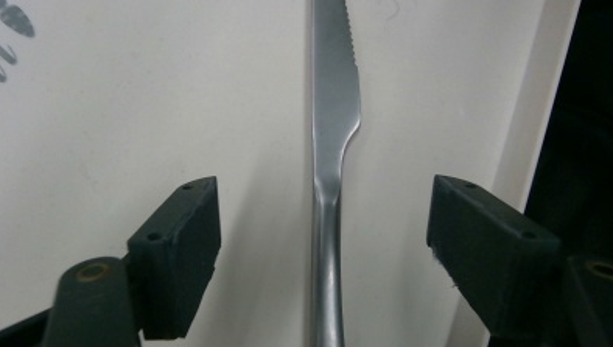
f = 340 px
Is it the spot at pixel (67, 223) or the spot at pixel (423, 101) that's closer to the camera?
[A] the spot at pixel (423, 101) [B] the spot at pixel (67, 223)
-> [B]
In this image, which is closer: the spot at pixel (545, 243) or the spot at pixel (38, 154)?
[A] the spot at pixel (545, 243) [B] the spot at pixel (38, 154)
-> [A]
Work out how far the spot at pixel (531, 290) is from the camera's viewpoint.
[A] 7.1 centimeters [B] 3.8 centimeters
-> [A]
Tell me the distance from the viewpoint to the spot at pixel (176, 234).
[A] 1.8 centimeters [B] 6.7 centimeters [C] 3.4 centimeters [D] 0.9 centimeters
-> [B]
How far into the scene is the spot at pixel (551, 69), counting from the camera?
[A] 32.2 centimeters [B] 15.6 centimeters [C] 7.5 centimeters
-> [B]
